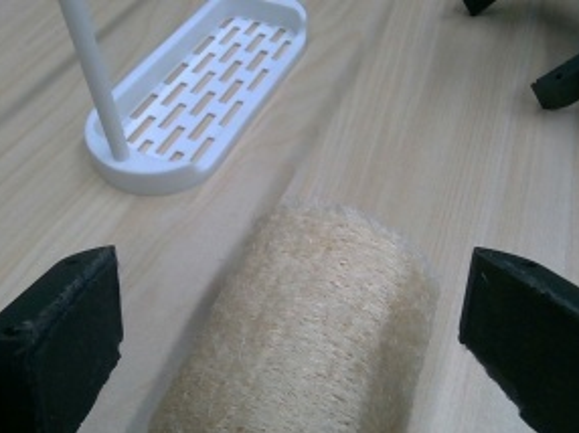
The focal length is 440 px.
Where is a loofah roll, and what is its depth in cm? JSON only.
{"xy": [284, 409], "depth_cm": 9.6}
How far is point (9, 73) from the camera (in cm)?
25.7
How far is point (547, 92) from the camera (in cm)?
22.2
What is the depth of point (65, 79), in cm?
25.4
